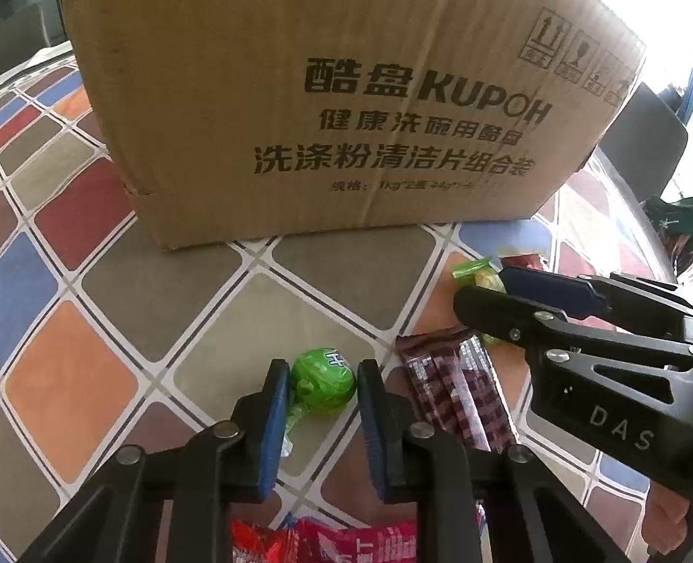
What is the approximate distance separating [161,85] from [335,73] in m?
0.051

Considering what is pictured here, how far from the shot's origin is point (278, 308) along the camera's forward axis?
14.4cm

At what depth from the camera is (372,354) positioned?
0.465 ft

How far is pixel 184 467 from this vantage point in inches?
2.29

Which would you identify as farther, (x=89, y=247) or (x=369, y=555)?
(x=89, y=247)

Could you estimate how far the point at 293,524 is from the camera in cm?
9.6

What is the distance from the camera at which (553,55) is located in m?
0.080

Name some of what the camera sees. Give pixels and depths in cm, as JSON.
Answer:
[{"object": "green lollipop", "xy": [324, 387], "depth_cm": 10.7}, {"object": "striped purple pack", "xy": [455, 392], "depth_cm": 13.0}, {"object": "colourful checked table", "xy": [61, 392], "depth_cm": 10.2}, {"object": "cardboard box", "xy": [327, 84], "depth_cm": 8.6}]

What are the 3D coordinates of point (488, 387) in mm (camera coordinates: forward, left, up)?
(135, -66, -48)

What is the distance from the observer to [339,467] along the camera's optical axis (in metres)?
0.116

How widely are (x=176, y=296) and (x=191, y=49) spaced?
10.8cm

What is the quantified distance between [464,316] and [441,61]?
10.2 centimetres

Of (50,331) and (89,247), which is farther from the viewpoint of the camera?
(89,247)

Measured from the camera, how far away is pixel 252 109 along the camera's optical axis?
88 mm

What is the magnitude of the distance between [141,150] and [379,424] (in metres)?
0.112

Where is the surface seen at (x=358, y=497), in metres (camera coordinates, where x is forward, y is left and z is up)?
(0.112, -0.006, -0.087)

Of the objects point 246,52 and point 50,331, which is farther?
point 50,331

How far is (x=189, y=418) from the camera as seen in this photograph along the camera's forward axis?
11.4 centimetres
